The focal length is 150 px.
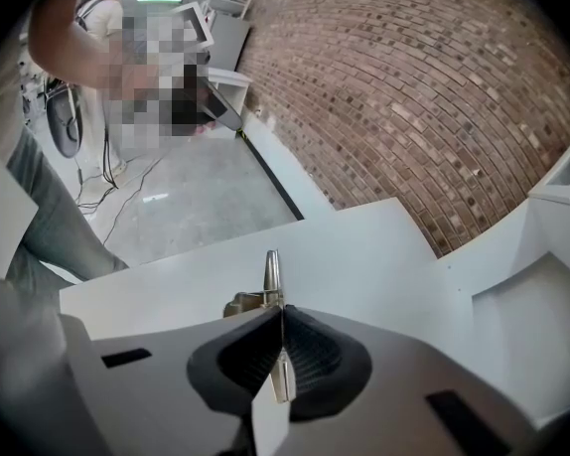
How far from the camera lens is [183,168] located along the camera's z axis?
1230mm

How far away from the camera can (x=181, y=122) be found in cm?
16.6

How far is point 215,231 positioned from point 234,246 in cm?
92.3

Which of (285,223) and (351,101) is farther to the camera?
(285,223)

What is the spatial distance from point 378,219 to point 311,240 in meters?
0.284

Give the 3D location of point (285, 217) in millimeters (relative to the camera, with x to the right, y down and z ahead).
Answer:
(4, -95, 1306)

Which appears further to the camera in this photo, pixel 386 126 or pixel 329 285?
pixel 386 126

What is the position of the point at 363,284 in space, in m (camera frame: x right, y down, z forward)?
(0.136, 0.097, 0.231)

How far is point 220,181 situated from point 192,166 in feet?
1.195

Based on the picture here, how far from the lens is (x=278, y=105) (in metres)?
1.210

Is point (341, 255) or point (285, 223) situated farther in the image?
point (285, 223)

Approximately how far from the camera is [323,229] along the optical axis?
266 millimetres

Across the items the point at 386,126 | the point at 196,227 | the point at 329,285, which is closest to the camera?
the point at 329,285

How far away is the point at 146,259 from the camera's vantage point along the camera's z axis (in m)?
0.730

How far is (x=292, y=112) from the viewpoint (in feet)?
3.651

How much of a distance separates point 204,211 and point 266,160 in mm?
871

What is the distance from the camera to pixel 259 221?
3.892 feet

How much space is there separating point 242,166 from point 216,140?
623 mm

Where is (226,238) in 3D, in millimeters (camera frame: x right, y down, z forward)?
(-402, 74, 998)

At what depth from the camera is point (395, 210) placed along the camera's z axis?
0.517m

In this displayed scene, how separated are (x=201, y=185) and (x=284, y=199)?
765 millimetres

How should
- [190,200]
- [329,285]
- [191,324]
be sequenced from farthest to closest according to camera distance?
1. [190,200]
2. [329,285]
3. [191,324]

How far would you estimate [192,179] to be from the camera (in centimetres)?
119.4
